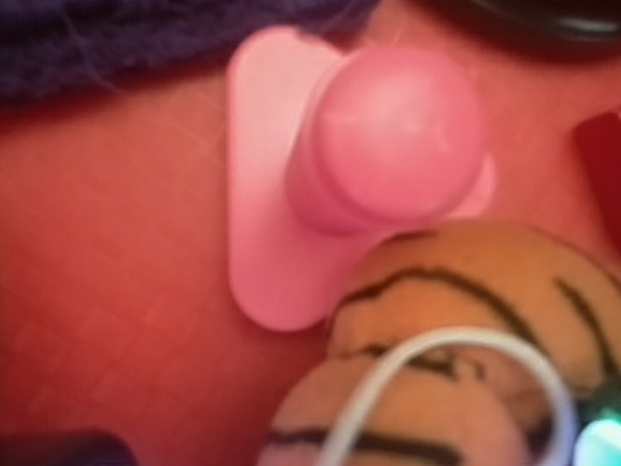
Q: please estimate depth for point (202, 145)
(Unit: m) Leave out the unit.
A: 0.103
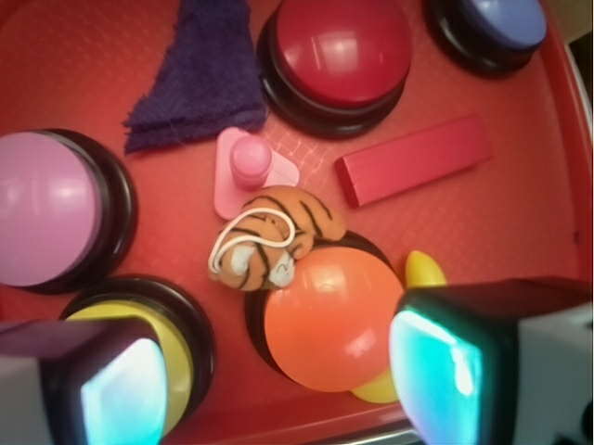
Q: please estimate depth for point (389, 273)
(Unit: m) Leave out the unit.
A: 0.146
